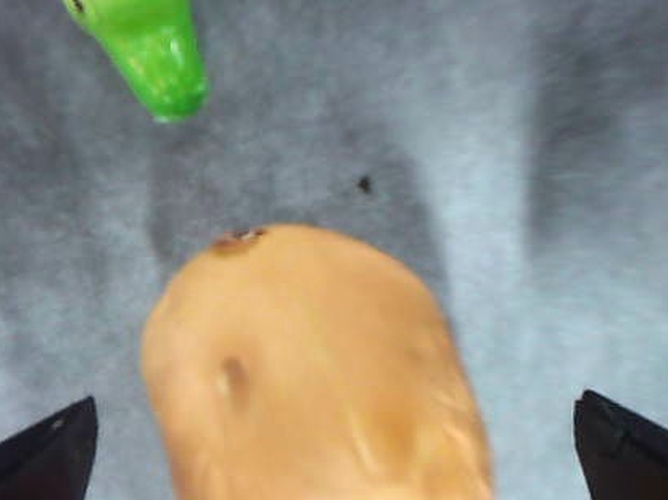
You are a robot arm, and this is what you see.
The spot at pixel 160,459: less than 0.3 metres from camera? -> Yep.
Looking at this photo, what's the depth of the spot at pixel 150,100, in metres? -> 0.134 metres.
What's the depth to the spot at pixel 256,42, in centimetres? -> 14.8 centimetres.
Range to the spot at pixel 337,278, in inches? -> 4.8 inches.
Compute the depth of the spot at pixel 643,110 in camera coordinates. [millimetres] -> 158 millimetres.
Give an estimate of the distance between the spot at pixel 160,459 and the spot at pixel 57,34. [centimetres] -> 9.5 centimetres.
